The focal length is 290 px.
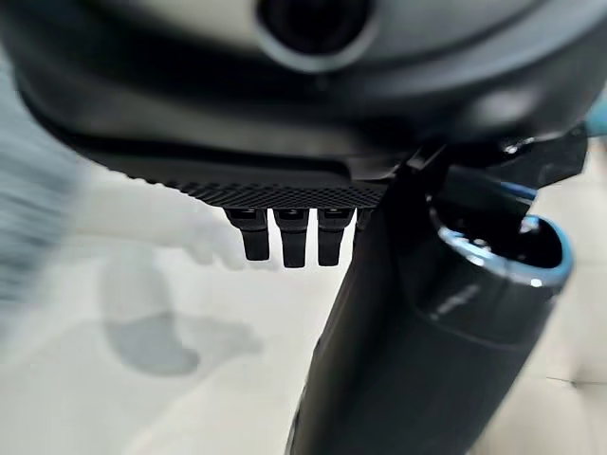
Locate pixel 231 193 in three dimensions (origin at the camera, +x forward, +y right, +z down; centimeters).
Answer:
(7.9, -2.4, -1.2)

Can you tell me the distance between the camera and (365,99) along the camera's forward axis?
48mm

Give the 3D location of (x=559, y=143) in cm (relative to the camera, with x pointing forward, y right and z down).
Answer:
(5.5, 4.7, -1.8)

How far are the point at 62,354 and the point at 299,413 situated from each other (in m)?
0.19

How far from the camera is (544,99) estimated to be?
48 mm

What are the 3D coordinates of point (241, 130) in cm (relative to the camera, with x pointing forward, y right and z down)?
(5.3, -1.4, -2.0)

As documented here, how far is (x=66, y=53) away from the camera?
0.144 ft

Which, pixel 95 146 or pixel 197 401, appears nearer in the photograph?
pixel 95 146

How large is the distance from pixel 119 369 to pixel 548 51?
258 mm

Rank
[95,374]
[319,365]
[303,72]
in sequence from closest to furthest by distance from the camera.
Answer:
[303,72] < [319,365] < [95,374]

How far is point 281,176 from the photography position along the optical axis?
0.215 ft

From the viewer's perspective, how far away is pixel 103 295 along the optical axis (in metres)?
0.20

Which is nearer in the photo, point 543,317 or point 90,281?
point 543,317

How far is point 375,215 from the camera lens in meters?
0.06

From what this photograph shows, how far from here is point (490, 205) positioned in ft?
0.18

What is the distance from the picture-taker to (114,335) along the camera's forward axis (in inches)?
7.82

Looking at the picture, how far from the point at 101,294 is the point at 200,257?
7.2 cm

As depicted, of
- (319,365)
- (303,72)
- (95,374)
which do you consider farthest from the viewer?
(95,374)

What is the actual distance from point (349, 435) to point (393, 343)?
0.03 m

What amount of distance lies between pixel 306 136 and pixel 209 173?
25 millimetres

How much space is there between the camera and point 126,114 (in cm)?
5.0

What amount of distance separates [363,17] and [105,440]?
0.26 meters
